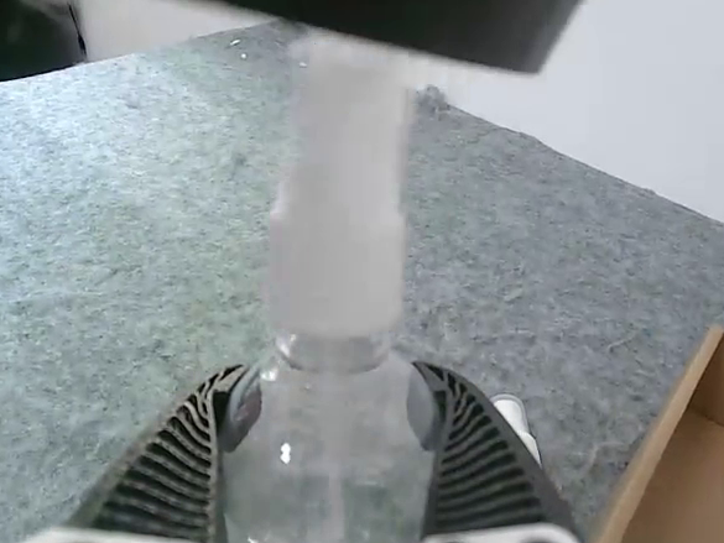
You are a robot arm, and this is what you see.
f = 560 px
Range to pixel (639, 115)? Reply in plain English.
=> Along the camera's viewing axis, pixel (639, 115) is 41.0 centimeters out.
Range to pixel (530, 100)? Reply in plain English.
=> Along the camera's viewing axis, pixel (530, 100) is 46.1 centimeters out.
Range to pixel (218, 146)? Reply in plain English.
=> Along the camera's viewing axis, pixel (218, 146) is 43.9 centimeters out.
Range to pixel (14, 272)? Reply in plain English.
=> Along the camera's viewing axis, pixel (14, 272) is 33.3 centimeters out.
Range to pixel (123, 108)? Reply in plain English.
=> Along the camera's viewing axis, pixel (123, 108) is 48.1 centimeters out.
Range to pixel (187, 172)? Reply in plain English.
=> Along the camera's viewing axis, pixel (187, 172) is 41.3 centimeters out.
